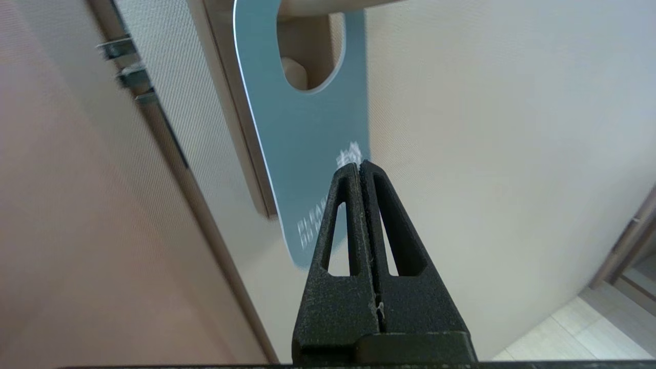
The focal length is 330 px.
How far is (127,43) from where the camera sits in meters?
0.183

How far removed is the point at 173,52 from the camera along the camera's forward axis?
0.185 metres

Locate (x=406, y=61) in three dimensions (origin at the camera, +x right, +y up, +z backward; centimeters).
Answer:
(6.2, 10.1, -26.4)

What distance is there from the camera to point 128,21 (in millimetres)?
169

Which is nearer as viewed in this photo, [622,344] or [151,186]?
[151,186]

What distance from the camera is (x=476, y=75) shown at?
304 millimetres

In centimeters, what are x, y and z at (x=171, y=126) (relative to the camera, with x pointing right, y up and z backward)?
(-9.9, 3.9, -20.8)

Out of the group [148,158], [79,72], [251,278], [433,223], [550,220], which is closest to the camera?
[79,72]

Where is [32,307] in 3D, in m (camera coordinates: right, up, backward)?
(-0.264, -0.105, -0.294)

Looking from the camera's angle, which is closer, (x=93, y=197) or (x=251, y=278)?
(x=93, y=197)

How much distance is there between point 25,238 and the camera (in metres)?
0.256

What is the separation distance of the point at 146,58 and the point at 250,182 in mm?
107

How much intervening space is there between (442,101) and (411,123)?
0.115ft

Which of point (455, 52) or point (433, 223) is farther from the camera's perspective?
point (433, 223)

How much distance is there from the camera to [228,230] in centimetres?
27.4

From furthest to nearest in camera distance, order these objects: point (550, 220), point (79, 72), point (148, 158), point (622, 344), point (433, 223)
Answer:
point (622, 344) > point (550, 220) > point (433, 223) > point (148, 158) > point (79, 72)

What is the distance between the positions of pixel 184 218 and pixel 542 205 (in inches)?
20.68

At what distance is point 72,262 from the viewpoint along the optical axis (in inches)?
11.14

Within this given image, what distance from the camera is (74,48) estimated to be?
0.195 meters

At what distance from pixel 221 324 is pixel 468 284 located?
0.424 m

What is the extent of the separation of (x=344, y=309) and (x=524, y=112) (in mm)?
376

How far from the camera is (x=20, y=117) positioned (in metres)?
0.208

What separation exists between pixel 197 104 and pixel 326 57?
0.086 meters
